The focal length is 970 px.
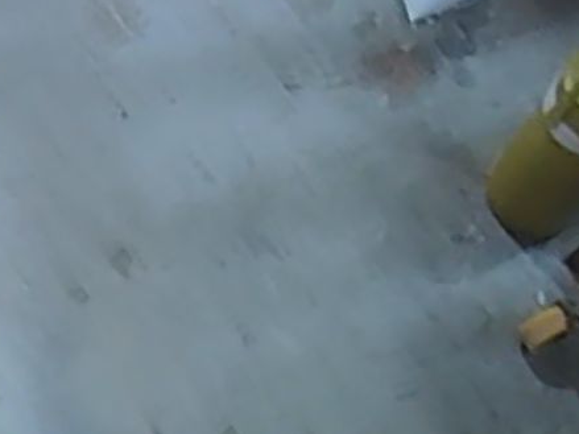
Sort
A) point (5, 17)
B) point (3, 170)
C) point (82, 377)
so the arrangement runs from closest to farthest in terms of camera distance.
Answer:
point (82, 377) < point (3, 170) < point (5, 17)

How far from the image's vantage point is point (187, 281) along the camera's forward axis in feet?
3.771

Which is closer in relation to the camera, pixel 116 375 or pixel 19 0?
pixel 116 375

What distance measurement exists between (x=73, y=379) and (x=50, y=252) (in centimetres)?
16.2

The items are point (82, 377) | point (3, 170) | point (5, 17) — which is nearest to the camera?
point (82, 377)

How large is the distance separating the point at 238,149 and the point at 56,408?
1.346ft

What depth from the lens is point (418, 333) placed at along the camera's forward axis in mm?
1198

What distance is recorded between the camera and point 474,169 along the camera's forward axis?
1.326 metres

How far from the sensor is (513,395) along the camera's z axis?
1176 millimetres

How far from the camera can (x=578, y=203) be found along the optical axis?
1.248m

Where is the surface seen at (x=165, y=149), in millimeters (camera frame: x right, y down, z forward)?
(-156, -84, 1228)

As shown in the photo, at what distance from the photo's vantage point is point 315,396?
3.693 feet

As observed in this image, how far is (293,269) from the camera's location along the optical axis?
3.893ft

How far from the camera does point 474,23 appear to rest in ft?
4.630

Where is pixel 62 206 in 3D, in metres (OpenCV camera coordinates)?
(-0.275, -0.014, 1.166)

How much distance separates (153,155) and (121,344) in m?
0.258

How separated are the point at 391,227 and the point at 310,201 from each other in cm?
10.3

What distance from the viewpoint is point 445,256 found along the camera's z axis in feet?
4.079

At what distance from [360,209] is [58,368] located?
423mm

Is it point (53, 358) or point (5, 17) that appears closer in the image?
point (53, 358)

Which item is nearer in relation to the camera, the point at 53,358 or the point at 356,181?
the point at 53,358

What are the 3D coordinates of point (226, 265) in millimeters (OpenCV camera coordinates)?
(-77, 59, 1174)

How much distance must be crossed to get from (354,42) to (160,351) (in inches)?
20.40
